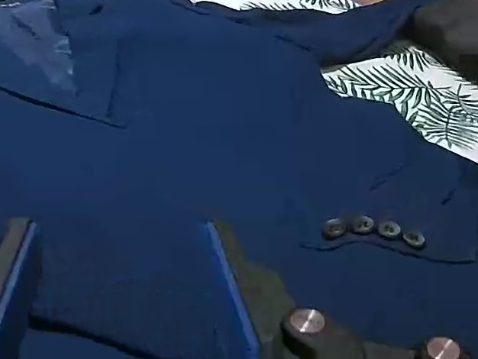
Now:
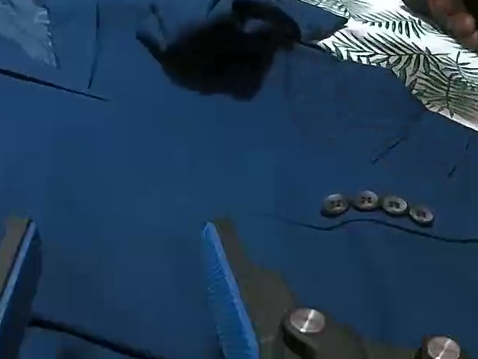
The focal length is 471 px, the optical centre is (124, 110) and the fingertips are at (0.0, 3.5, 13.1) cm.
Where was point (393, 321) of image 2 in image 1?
[386, 332]
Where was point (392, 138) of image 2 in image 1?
[391, 167]
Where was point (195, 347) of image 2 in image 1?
[197, 348]
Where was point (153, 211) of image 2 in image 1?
[165, 227]
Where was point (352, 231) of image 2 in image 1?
[349, 253]
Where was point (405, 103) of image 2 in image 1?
[405, 134]
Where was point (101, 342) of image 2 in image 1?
[108, 342]
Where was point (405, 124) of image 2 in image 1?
[403, 154]
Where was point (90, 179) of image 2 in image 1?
[109, 199]
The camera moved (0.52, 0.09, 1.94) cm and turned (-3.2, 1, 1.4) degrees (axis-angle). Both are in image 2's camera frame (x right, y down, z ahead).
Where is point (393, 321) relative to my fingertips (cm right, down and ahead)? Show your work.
Same point in image 1: (386, 332)
Lens distortion: too large to triangulate
Depth by eye ≈ 14.2 cm
Right of the camera ≈ 10.1 cm
Down from the camera ≈ 7.9 cm
Offset = (right, down, depth) − fingertips = (10.1, 7.9, 14.2) − (0.0, 3.5, 13.1) = (10.1, 4.4, 1.1) cm
If I closed now, would that point be between the fingertips? no
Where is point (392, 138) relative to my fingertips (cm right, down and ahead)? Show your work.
Same point in image 1: (391, 167)
Lens distortion: too large to triangulate
Depth by eye ≈ 26.8 cm
Right of the camera ≈ 17.4 cm
Down from the camera ≈ 1.8 cm
Offset = (right, down, depth) − fingertips = (17.4, 1.8, 26.8) − (0.0, 3.5, 13.1) = (17.4, -1.7, 13.7) cm
If I closed now, would that point be between the fingertips? no
